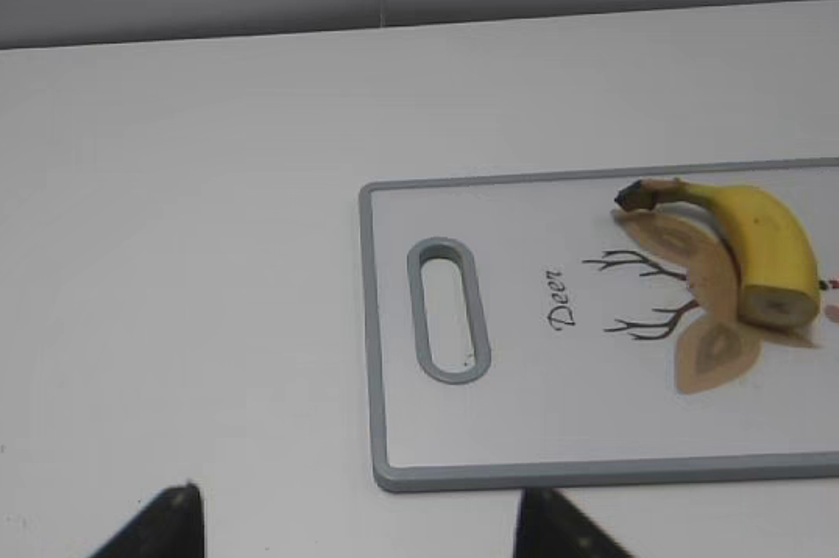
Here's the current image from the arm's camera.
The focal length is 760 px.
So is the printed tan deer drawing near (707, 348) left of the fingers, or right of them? right
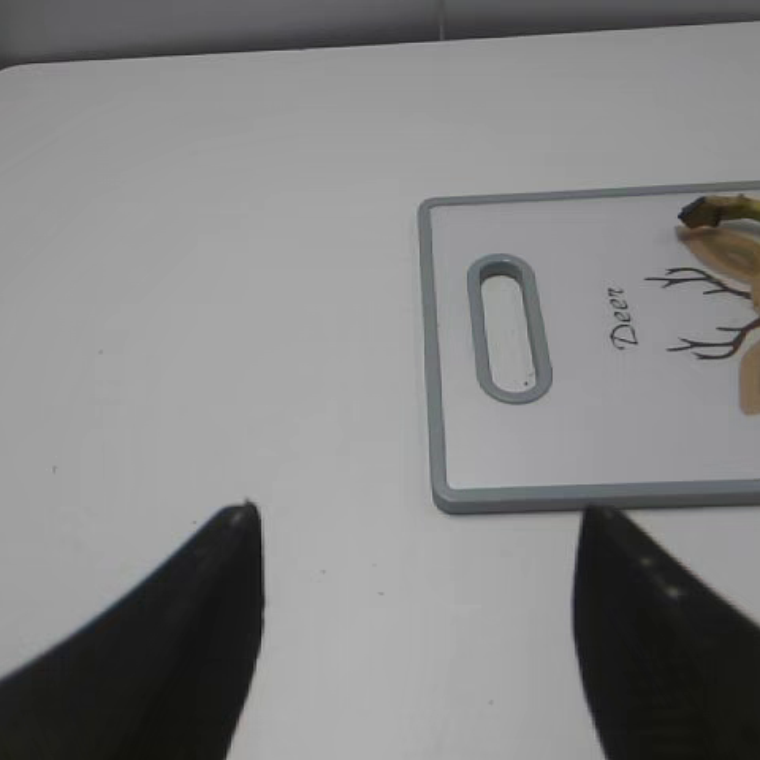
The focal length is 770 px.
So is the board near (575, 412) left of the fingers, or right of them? right
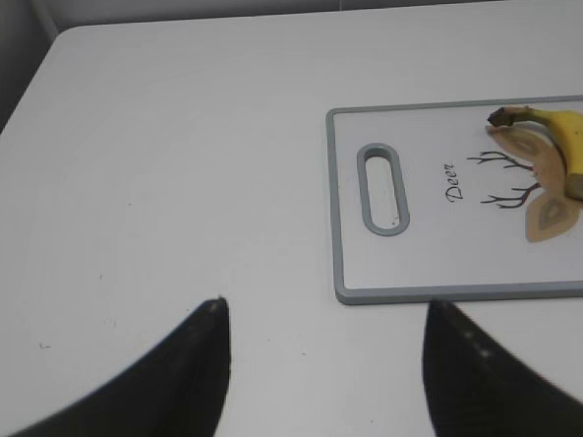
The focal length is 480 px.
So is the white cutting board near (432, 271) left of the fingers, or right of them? right
